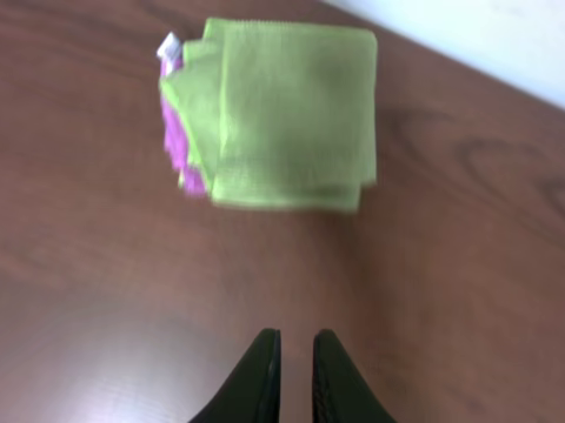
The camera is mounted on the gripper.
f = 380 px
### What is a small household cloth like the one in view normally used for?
Wiping or drying things.

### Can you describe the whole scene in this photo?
A folded green cloth lies on a dark brown wood-grain surface, with some purple fabric showing at its left edge. Two black gripper fingers point in from the bottom, and a pale area fills the top right corner.

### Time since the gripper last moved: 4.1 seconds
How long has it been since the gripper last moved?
4.1 seconds

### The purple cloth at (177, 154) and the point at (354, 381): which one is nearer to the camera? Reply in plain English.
That would be the point at (354, 381).

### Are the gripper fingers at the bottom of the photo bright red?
No, they are black.

